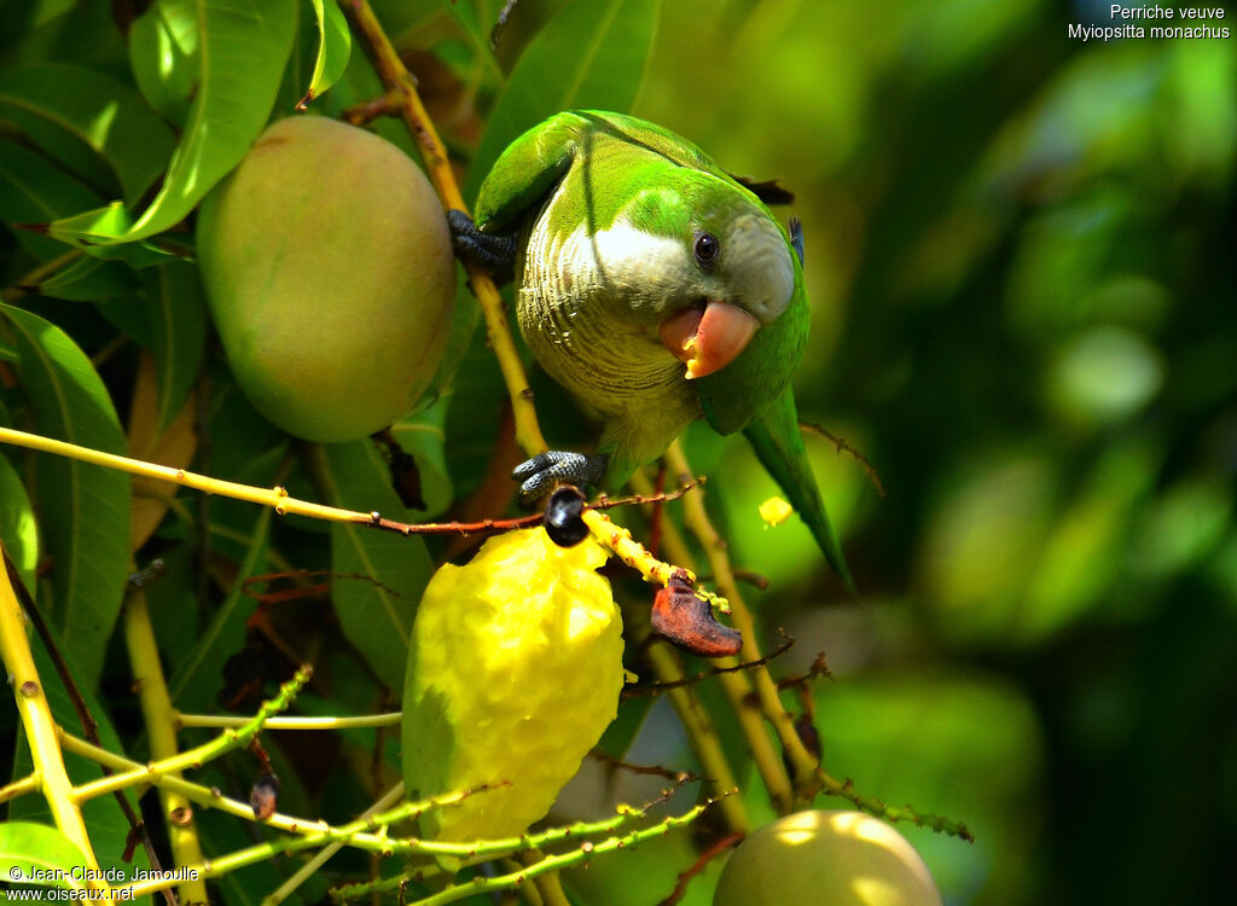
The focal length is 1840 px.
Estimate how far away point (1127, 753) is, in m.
0.806
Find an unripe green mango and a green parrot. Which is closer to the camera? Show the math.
Unripe green mango: at (326, 278), depth ~ 53.8 cm
Green parrot: at (649, 300), depth ~ 59.7 cm
Depths: 53.8 < 59.7
Answer: unripe green mango
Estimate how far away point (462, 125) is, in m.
0.696
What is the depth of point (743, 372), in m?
0.595
